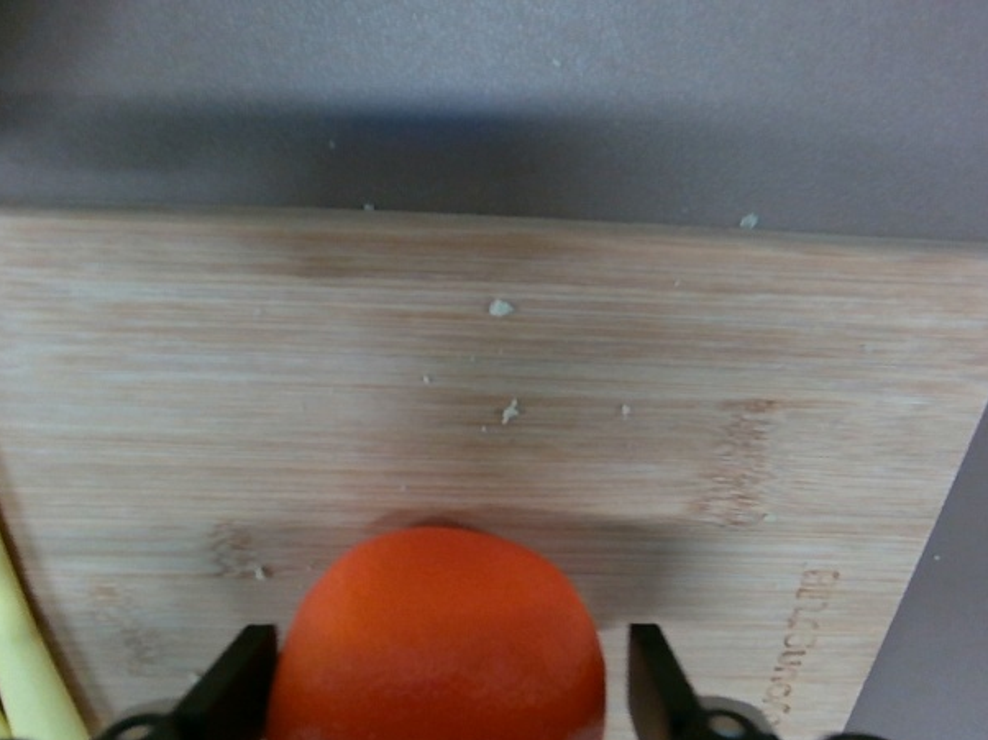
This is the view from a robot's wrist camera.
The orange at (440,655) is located 4.8 centimetres from the end effector's fingertips.
